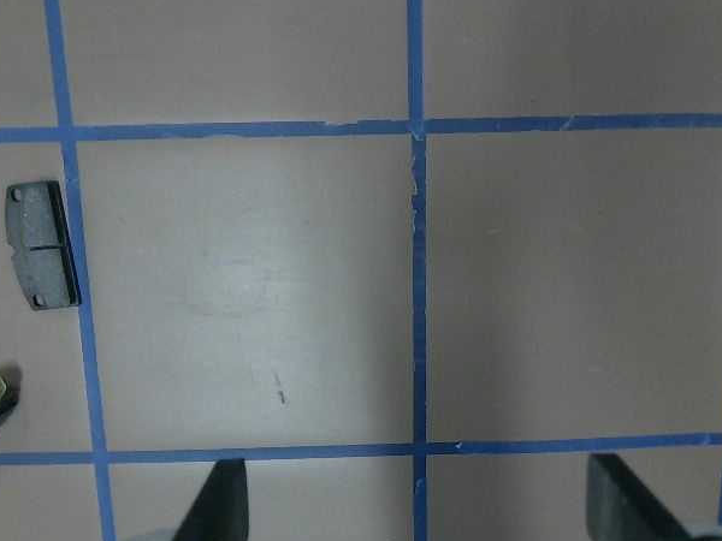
The range from the camera to the spot at pixel (258, 100) is 38 cm.
The direct distance between the spot at pixel (76, 1) and the spot at pixel (332, 293) works out to 26 cm.
The z-distance from the camera to the spot at pixel (576, 406) is 42 cm.
distance from the spot at pixel (576, 406) to the spot at pixel (258, 100) is roughly 32 cm
The spot at pixel (332, 293) has a depth from the camera of 41 cm.
Judging by eye, the spot at pixel (320, 373) is 42 cm from the camera.
From the lens, the spot at pixel (321, 427) is about 42 cm away.
The camera sees the spot at pixel (76, 1) at a depth of 37 cm.
